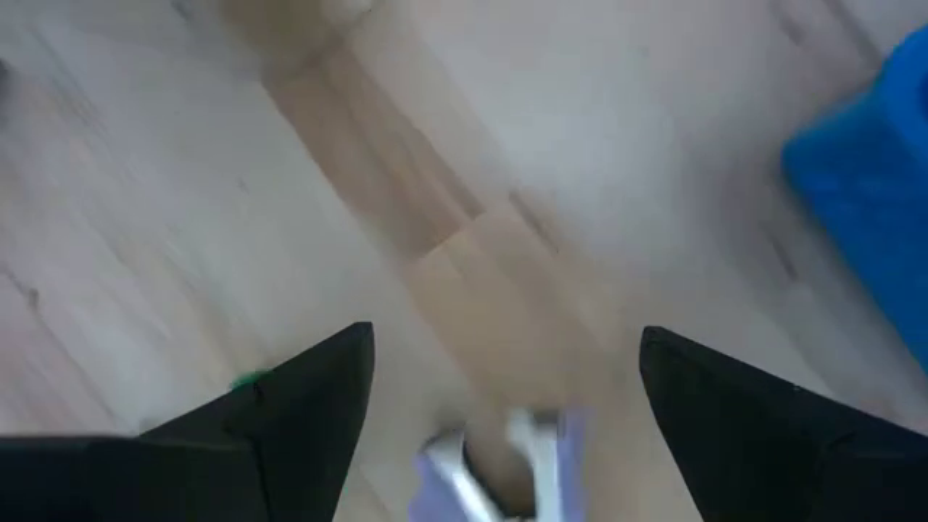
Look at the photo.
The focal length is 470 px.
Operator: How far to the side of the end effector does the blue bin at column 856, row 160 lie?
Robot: 5.7 cm right
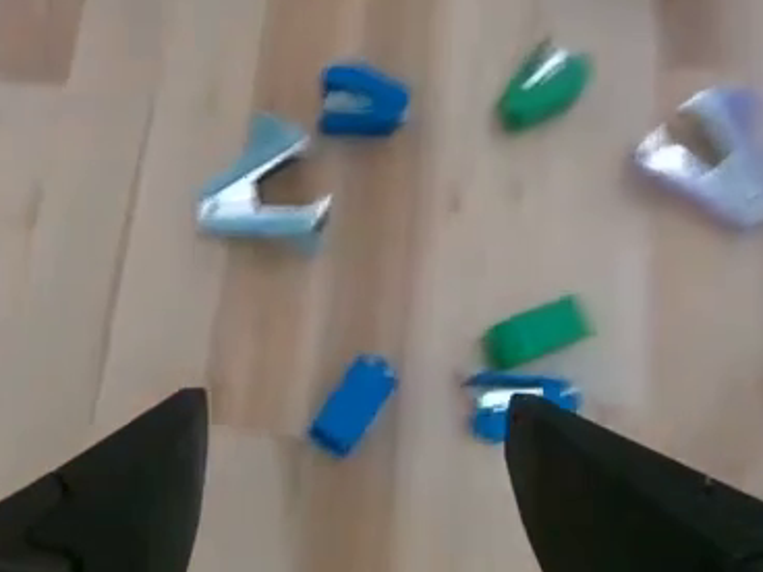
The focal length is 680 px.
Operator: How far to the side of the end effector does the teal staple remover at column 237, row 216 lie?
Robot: 3.5 cm left
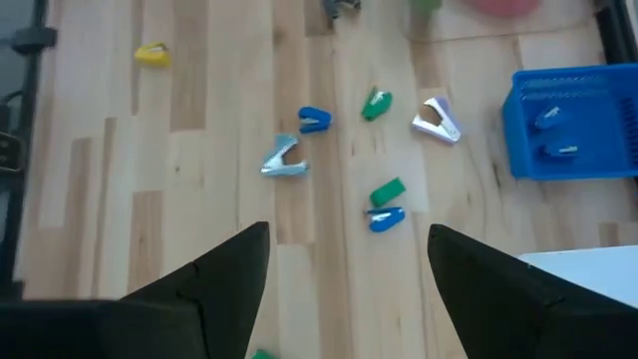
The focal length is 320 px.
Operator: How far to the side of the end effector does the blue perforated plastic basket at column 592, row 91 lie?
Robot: 29.4 cm right
